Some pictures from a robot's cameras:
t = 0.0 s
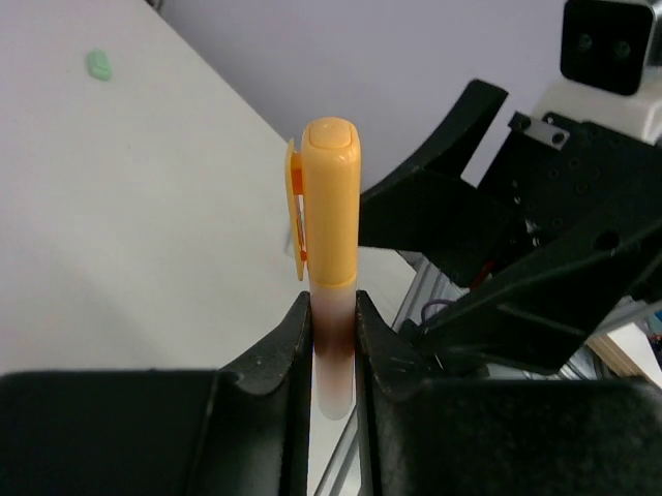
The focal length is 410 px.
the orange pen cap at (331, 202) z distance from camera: 100 millimetres.
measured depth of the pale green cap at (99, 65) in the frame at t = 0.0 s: 546 millimetres.
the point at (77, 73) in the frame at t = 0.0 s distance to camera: 521 millimetres.
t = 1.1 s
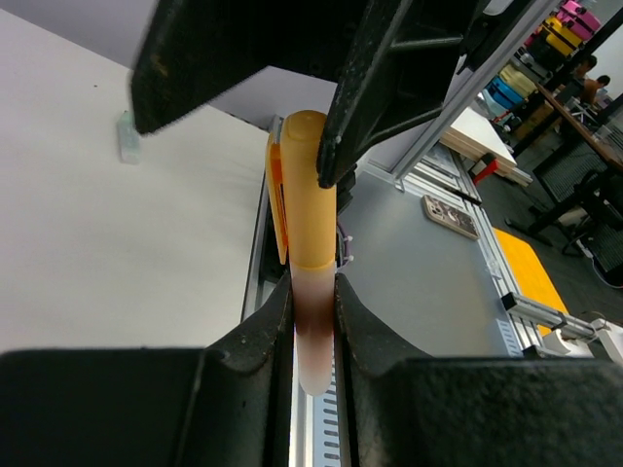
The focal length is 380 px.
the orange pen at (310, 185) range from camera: 97 millimetres.
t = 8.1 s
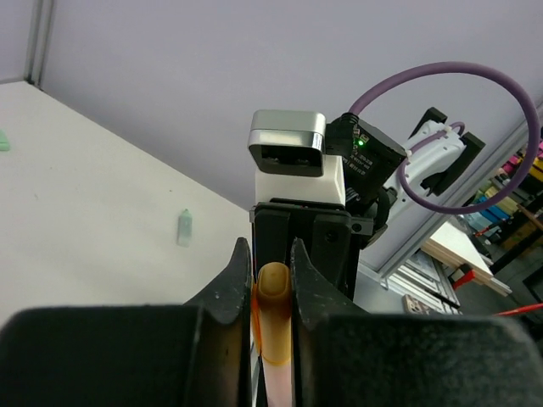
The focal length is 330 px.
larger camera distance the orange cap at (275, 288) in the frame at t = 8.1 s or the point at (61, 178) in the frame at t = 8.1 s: The point at (61, 178) in the frame at t = 8.1 s.
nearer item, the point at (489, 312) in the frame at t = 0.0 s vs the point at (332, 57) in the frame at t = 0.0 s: The point at (489, 312) in the frame at t = 0.0 s.
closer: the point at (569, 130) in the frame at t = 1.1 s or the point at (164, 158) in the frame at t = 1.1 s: The point at (164, 158) in the frame at t = 1.1 s.
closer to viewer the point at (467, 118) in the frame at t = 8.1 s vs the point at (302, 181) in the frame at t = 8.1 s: The point at (302, 181) in the frame at t = 8.1 s.
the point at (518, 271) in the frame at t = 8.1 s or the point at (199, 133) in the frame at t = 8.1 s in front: The point at (199, 133) in the frame at t = 8.1 s.
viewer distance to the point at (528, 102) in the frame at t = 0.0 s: 630 millimetres.
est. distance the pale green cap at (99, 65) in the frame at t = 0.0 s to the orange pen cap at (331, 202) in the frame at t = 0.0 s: 600 millimetres.
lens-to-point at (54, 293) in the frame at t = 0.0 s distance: 352 millimetres.
